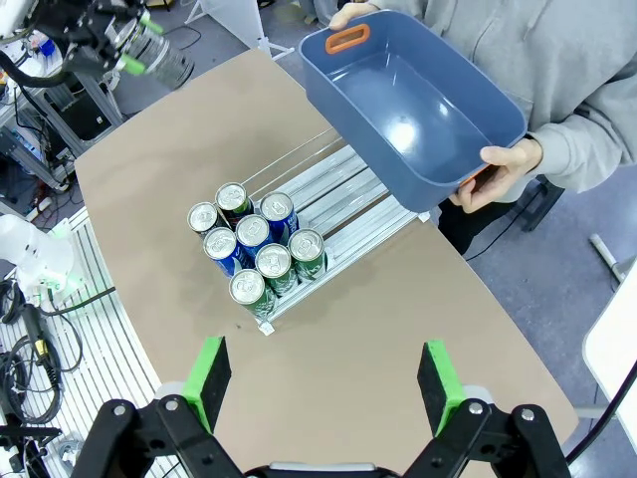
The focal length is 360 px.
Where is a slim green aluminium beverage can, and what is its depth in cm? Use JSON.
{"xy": [306, 246], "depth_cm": 51.7}
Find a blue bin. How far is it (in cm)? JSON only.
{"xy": [416, 110], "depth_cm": 50.5}
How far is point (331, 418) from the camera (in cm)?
55.8
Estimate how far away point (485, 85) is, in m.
0.428
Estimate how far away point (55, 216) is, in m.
1.741
